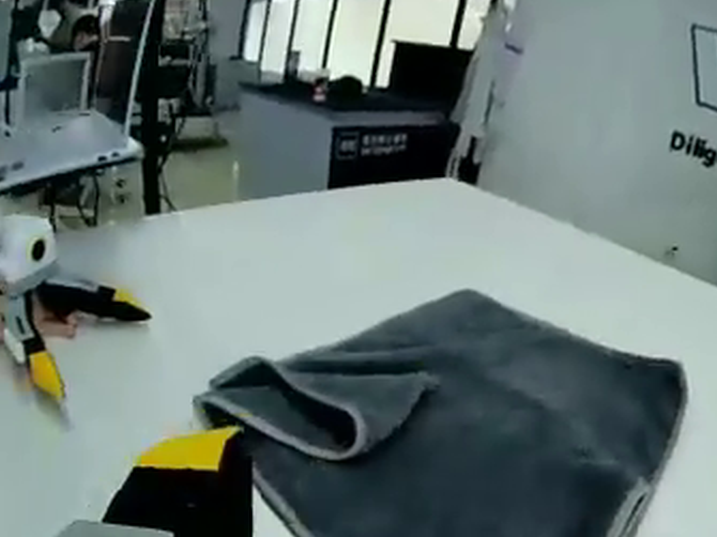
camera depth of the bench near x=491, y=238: 80cm
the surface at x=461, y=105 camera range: 243cm
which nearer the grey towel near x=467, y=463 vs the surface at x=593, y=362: The grey towel near x=467, y=463
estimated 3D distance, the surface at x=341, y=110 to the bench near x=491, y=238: 164cm
